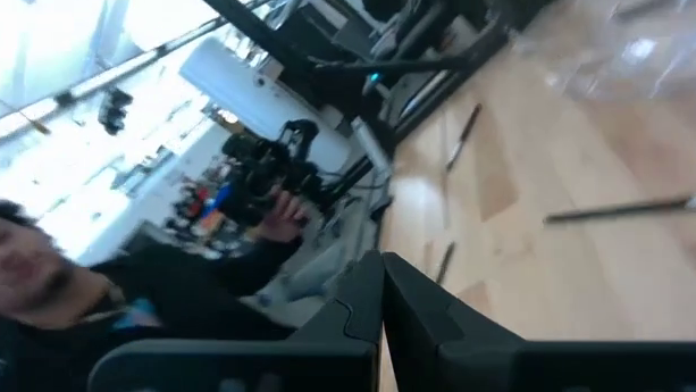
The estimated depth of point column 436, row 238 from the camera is 0.45m.
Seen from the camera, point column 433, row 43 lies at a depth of 1.11m.
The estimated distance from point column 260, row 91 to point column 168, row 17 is 1.23m.
